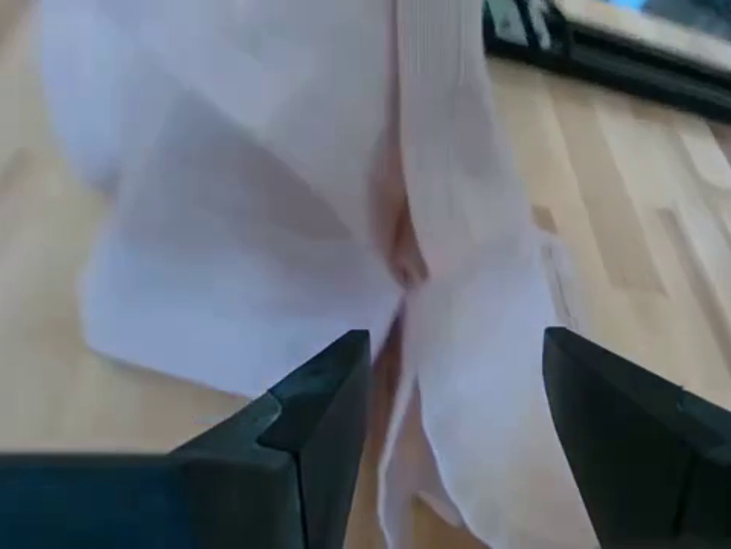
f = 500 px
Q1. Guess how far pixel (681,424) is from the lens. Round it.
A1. ~6 cm

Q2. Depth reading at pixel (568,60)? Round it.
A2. ~40 cm

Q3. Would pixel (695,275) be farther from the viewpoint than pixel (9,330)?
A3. yep

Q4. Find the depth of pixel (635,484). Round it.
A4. ~7 cm

